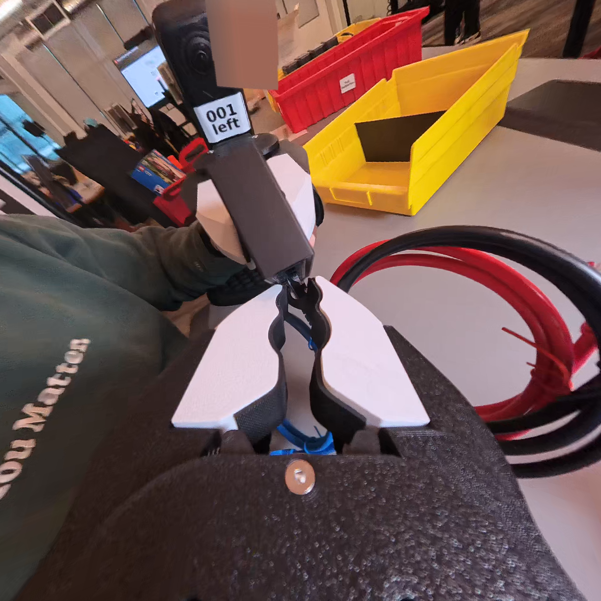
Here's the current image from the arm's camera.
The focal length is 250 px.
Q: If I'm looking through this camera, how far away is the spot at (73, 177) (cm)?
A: The spot at (73, 177) sits about 310.8 centimeters away.
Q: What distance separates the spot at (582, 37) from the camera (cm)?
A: Somewhere near 154.3 centimeters.
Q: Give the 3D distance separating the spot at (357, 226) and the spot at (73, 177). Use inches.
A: I'd say 165.3 inches.
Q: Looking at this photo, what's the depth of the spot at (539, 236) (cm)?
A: That's 26.8 centimeters.
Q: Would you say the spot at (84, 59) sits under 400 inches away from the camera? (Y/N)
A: Y
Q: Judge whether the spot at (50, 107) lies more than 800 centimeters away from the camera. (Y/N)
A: N
